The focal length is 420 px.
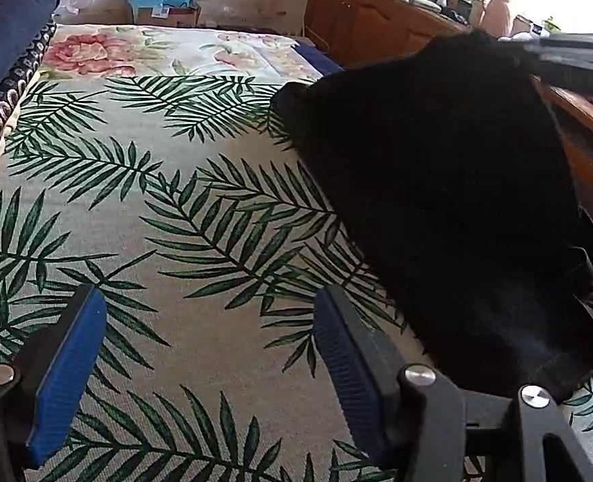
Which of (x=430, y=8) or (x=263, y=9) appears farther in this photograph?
(x=263, y=9)

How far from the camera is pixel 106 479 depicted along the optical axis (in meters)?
0.131

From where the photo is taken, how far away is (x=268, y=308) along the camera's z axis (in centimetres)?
21.6

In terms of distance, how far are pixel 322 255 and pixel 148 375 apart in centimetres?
12.7

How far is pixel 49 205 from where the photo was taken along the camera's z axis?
0.217 meters

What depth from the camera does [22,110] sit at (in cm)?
27.6

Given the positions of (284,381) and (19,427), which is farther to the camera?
(284,381)

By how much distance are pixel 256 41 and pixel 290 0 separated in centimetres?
88.1

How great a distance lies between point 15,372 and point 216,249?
0.553ft

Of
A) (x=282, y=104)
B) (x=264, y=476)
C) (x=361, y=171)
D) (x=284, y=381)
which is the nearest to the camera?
(x=264, y=476)

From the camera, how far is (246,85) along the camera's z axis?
39.9cm

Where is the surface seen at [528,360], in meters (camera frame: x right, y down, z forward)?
(0.134, 0.070, 0.206)

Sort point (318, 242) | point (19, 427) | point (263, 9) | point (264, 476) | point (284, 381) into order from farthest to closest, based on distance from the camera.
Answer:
point (263, 9), point (318, 242), point (284, 381), point (264, 476), point (19, 427)

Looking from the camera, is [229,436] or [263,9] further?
[263,9]

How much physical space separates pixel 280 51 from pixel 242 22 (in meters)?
0.816

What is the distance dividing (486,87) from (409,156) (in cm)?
7.6

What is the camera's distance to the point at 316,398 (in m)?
0.187

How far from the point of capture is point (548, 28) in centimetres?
131.5

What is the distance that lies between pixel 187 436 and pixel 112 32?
1296 millimetres

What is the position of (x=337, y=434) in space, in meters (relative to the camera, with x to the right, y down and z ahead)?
(0.022, 0.088, 0.176)

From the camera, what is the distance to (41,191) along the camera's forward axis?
222mm

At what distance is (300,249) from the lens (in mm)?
252

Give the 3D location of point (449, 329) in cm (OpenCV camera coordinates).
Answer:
(8.7, 5.1, 22.3)
